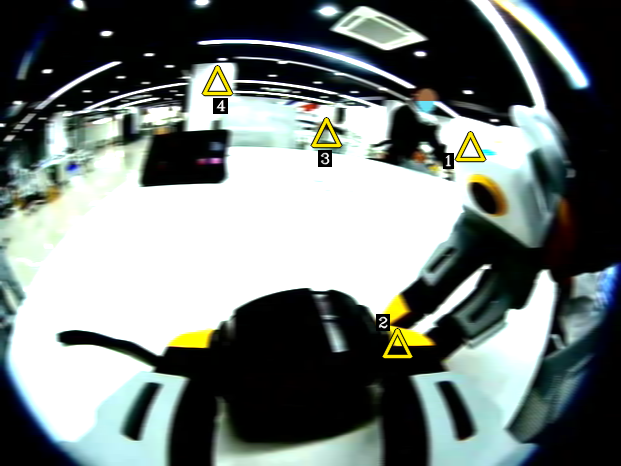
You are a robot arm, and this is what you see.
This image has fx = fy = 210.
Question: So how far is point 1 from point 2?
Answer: 4.4 inches

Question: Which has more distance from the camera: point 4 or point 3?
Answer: point 4

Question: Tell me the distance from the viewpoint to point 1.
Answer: 3.1 inches

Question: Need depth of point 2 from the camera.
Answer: 3.1 inches

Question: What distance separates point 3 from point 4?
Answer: 127.9 inches

